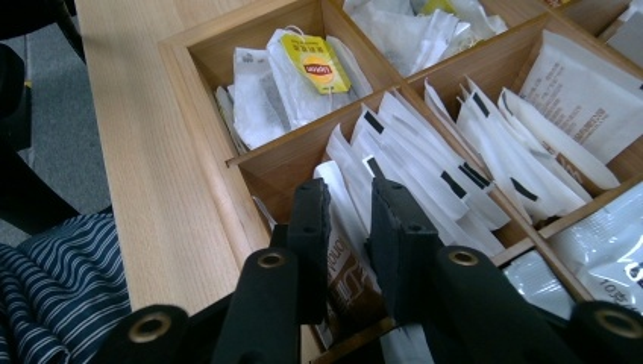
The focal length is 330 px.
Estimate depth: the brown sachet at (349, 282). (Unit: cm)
about 10.7cm
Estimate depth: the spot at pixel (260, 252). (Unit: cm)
about 6.7cm
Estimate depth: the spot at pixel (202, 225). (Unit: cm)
about 18.9cm
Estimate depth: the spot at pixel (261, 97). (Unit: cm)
about 14.7cm
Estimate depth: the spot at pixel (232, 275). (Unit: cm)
about 17.3cm
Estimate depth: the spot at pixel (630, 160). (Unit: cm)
about 12.3cm
